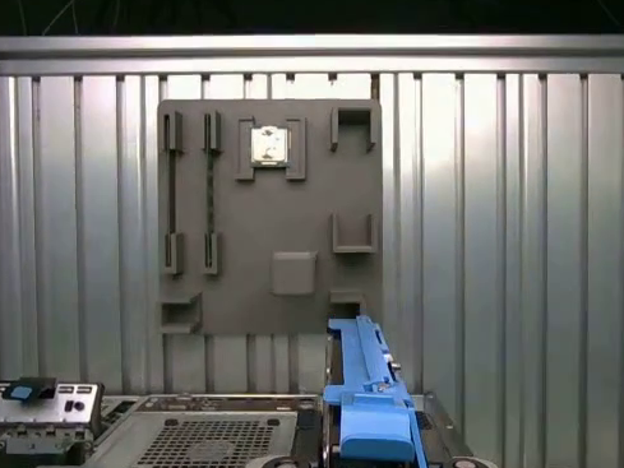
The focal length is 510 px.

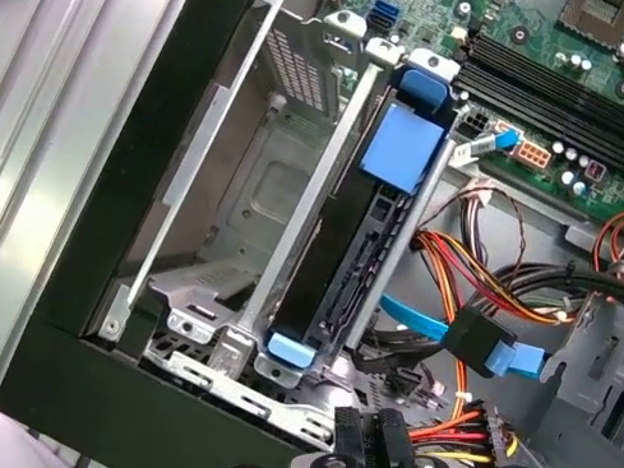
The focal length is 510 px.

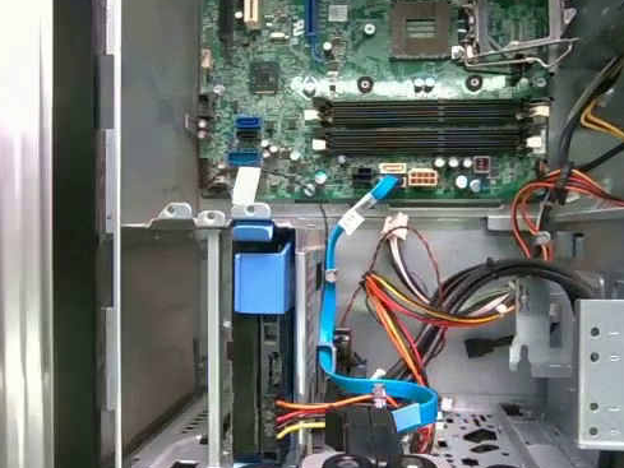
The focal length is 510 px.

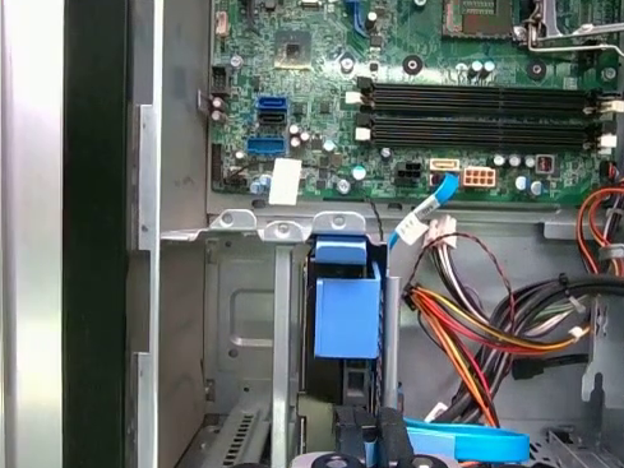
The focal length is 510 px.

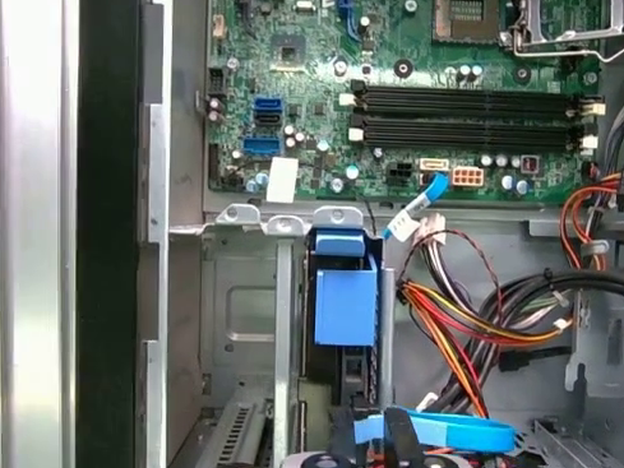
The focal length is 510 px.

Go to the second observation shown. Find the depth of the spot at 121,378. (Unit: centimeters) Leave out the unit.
17.1
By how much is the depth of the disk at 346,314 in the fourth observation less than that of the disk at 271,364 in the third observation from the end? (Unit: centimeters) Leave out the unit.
6.0
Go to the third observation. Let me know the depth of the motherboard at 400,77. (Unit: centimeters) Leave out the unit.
35.3
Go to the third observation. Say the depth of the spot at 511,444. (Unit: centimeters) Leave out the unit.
29.8
